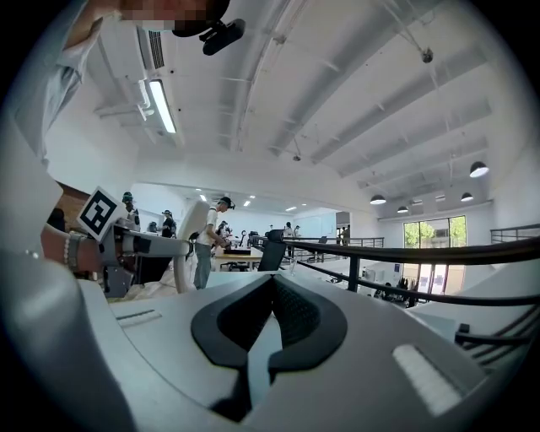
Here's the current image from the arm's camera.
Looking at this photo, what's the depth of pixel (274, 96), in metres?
2.022 m
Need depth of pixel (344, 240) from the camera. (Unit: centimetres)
521.4 cm
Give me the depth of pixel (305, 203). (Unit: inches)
180.9 in
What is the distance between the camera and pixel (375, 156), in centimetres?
344.3 cm
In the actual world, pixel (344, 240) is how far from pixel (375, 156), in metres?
3.694 m
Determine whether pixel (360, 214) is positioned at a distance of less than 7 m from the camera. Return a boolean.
true
